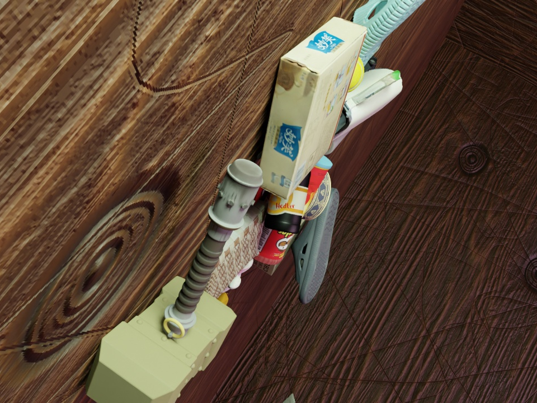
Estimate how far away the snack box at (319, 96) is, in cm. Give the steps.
Edges: (333, 17), (276, 195)
True size parallel to the image plane ≈ 25.5 cm
Apparent size = √((333 - 276)² + (195 - 17)²) = 187 px
Focal length ≈ 510 px
Distance from the camera = focal length × true size / apparent size = 510 × 25.5 / 187 = 69.5 cm
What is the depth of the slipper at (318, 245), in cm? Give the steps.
Edges: (331, 188), (311, 300)
True size parallel to the image plane ≈ 25.3 cm
Apparent size = √((331 - 311)² + (300 - 188)²) = 114 px
Distance from the camera = focal length × true size / apparent size = 510 × 25.3 / 114 = 113.2 cm
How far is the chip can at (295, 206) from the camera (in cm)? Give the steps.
Edges: (332, 165), (254, 257)
True size parallel to the image plane ≈ 22.0 cm
Apparent size = √((332 - 254)² + (257 - 165)²) = 121 px
Distance from the camera = focal length × true size / apparent size = 510 × 22.0 / 121 = 92.7 cm
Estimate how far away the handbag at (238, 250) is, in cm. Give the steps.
Edges: (264, 203), (212, 296)
True size parallel to the image plane ≈ 17.2 cm
Apparent size = √((264 - 212)² + (296 - 203)²) = 107 px
Distance from the camera = focal length × true size / apparent size = 510 × 17.2 / 107 = 82.0 cm
